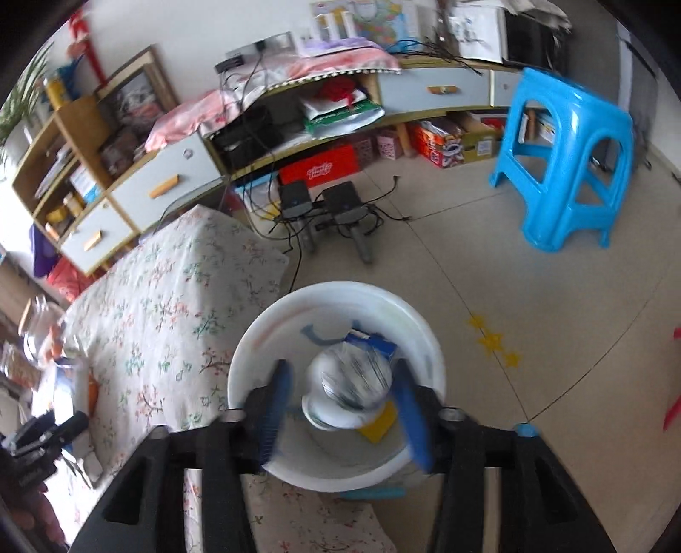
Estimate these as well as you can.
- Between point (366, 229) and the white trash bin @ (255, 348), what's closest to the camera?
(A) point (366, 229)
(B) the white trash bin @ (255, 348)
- B
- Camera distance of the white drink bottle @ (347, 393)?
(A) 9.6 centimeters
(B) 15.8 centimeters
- A
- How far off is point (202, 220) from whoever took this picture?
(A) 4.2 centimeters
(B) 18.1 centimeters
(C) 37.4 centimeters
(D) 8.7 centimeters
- C
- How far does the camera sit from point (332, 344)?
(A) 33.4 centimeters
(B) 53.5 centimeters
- A
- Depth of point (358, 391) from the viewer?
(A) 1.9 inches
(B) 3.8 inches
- B
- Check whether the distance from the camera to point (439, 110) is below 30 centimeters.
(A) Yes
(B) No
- B
